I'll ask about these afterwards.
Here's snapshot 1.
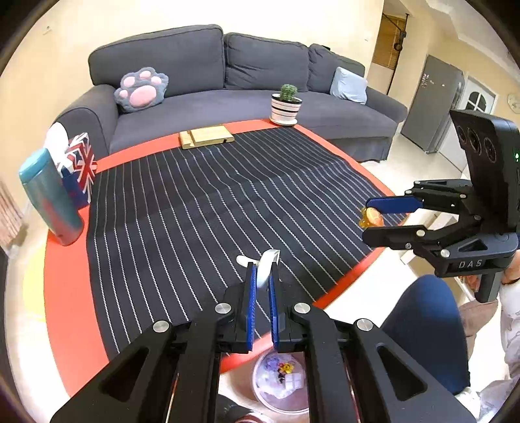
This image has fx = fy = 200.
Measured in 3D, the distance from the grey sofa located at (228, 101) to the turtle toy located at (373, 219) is 919 mm.
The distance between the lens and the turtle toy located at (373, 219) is 156 mm.
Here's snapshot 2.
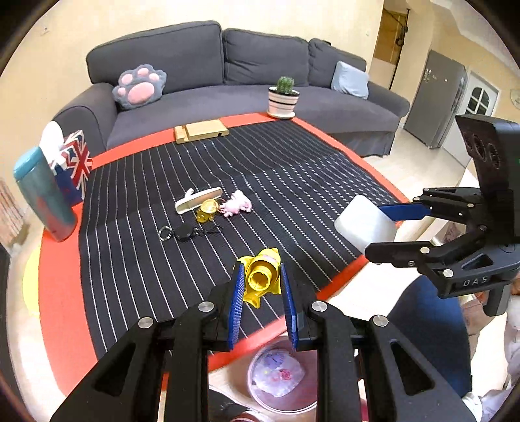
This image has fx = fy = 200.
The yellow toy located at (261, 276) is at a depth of 123 mm.
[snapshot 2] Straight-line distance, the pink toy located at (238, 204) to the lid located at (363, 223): 180 mm.
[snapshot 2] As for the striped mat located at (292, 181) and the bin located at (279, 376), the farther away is the bin.
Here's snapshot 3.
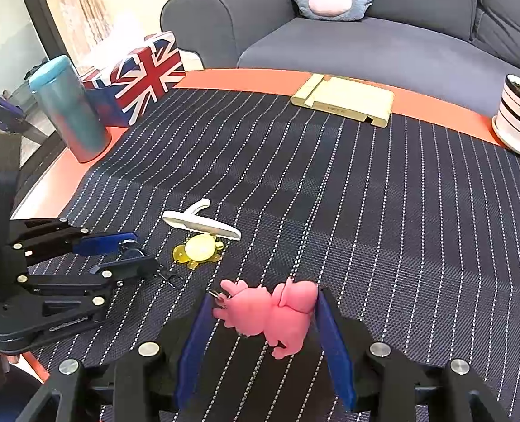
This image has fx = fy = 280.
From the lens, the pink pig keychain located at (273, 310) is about 114 mm away.
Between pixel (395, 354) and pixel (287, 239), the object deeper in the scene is pixel (287, 239).
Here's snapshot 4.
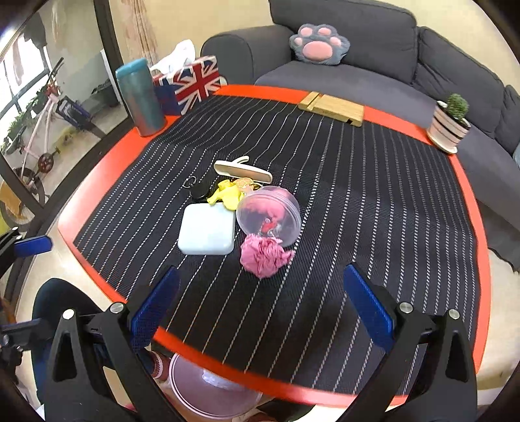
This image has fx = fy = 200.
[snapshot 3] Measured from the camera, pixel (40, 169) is 1173 mm away.
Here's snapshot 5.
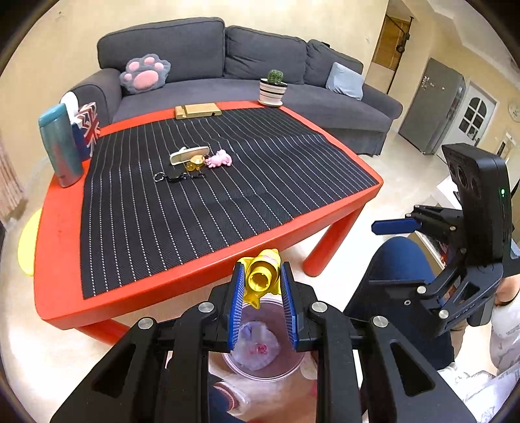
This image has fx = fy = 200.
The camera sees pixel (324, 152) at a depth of 446 mm.
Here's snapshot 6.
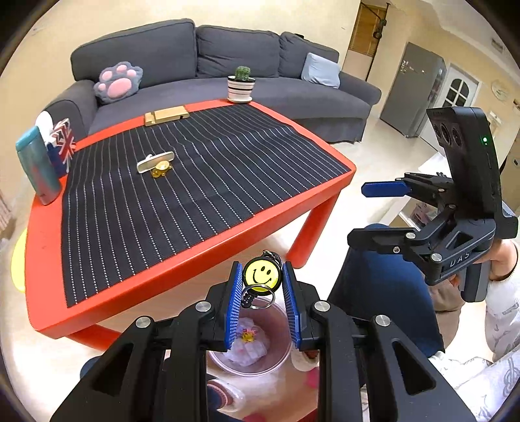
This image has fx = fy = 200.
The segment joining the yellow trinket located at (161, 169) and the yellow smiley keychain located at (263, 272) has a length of 286 mm.
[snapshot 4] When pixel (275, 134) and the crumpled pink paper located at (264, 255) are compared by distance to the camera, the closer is the crumpled pink paper located at (264, 255).
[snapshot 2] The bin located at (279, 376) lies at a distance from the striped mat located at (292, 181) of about 556 mm.
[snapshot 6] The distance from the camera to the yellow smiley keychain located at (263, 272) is 118 mm.
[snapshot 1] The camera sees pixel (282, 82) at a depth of 1114 mm.
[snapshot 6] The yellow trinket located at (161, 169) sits 310 mm from the camera.
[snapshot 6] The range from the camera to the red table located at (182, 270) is 228 mm.
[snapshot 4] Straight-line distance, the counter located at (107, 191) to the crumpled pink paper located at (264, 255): 281 mm.
